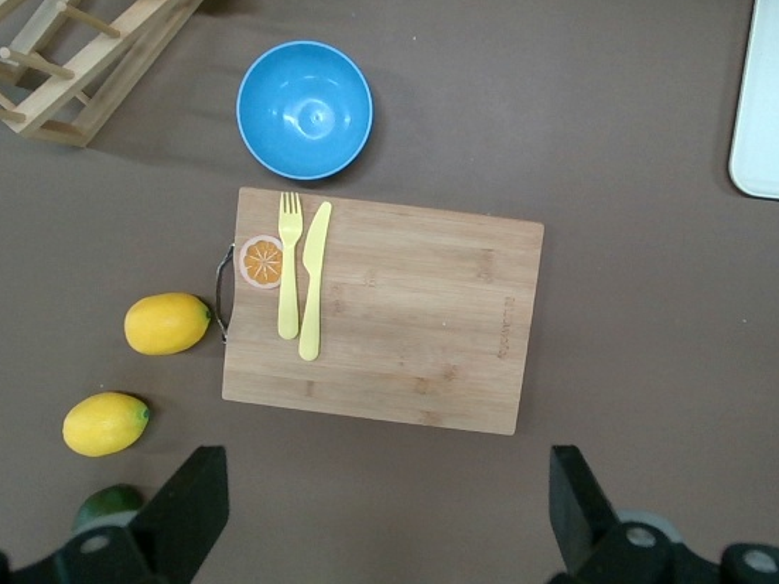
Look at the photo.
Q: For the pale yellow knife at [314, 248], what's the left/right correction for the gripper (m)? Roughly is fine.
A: Should be 0.11 m to the left.
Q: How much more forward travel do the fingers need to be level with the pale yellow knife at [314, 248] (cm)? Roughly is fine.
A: 42 cm in the pointing direction.
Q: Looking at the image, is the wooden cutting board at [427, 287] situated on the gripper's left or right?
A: Looks like right.
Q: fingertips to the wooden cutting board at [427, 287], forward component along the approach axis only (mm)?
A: Something like 424 mm.
